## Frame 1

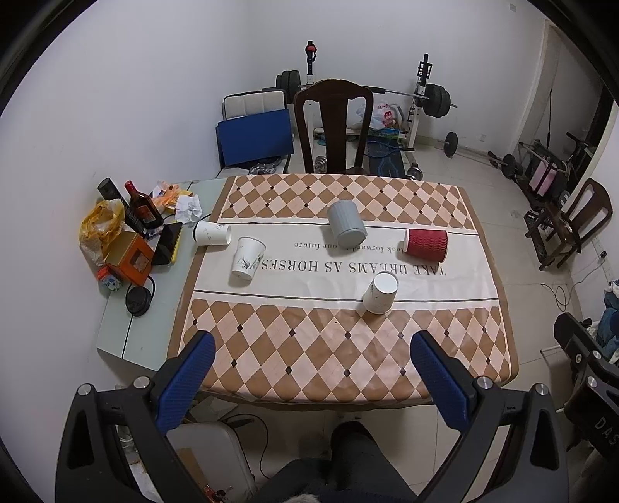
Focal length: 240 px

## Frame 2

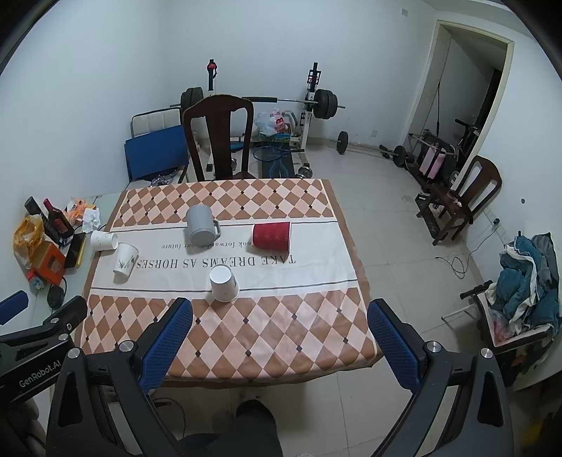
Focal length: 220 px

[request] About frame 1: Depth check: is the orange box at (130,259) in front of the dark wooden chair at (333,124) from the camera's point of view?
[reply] yes
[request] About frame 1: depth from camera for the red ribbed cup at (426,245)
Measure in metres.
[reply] roughly 0.522 m
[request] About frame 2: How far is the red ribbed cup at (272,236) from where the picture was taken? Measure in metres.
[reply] roughly 0.567 m
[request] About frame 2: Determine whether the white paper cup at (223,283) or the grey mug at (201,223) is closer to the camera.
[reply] the white paper cup
